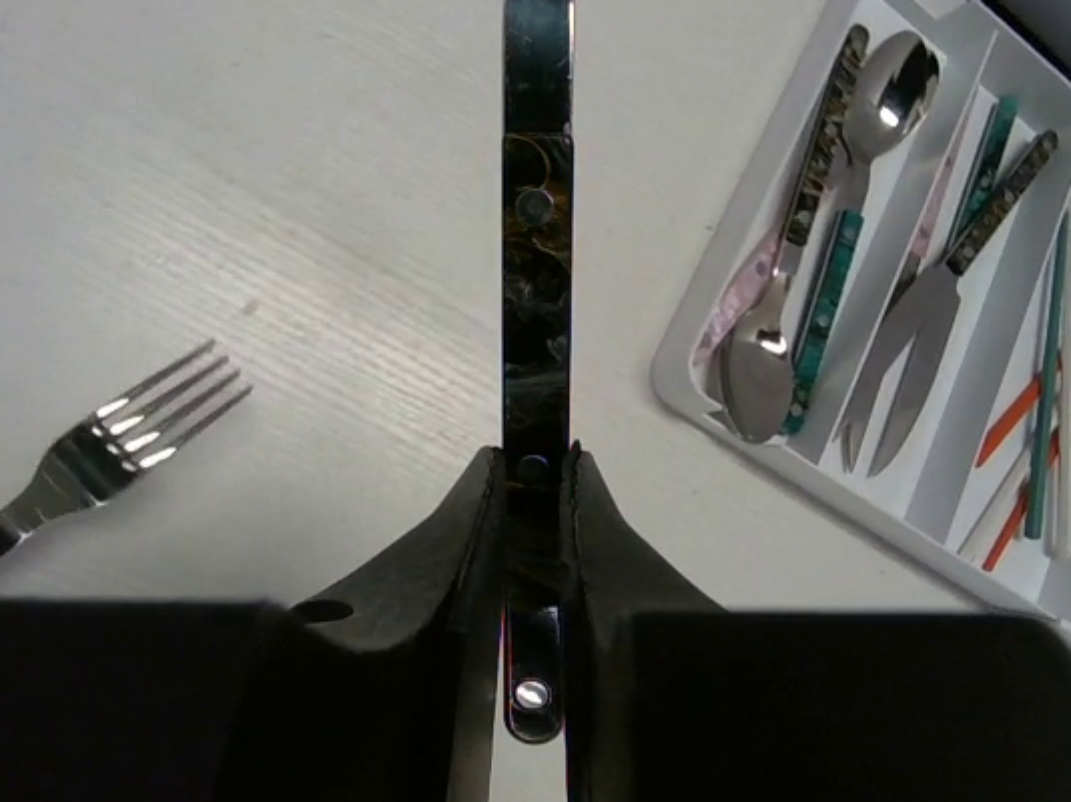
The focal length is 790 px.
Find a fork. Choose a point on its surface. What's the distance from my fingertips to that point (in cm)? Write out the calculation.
Where the fingertips would meet: at (536, 470), depth ≈ 14.9 cm
Fork: at (125, 436), depth ≈ 28.2 cm
Forward = object depth - fingertip depth = 28.2 - 14.9 = 13.3 cm
Right of the fingertips ≈ -15.4 cm
Down from the fingertips ≈ 0.3 cm
Distance = sqrt(forward^2 + right^2 + down^2) = sqrt(13.3^2 + (-15.4)^2 + 0.3^2) = 20.4 cm
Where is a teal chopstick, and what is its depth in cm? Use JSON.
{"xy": [1061, 239], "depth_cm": 45.0}
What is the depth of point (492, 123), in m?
0.341
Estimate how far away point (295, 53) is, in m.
0.314
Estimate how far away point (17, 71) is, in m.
0.279
